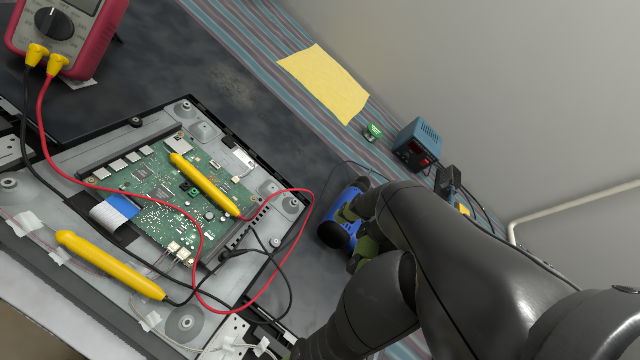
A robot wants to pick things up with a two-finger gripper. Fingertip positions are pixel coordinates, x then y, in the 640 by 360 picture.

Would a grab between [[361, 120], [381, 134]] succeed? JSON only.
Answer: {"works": false, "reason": "slips"}

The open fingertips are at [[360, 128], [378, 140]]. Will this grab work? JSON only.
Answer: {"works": true}

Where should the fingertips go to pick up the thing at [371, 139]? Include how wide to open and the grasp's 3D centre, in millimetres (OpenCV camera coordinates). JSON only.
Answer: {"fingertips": [[361, 126], [378, 144]], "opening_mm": 70, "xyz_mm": [145, -130, 708]}

